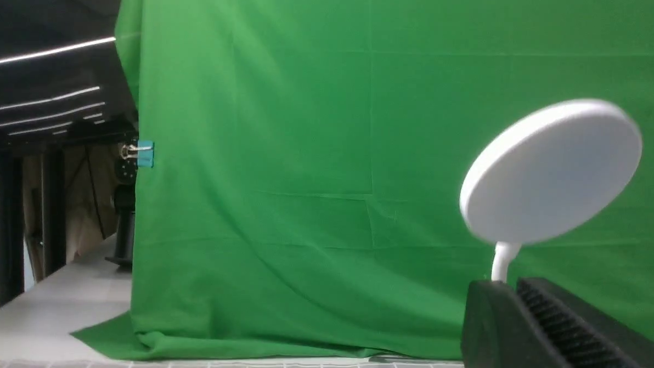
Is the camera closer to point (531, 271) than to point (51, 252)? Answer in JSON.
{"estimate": true}
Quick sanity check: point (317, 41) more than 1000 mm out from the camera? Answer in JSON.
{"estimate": false}
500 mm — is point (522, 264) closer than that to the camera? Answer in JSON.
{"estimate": false}
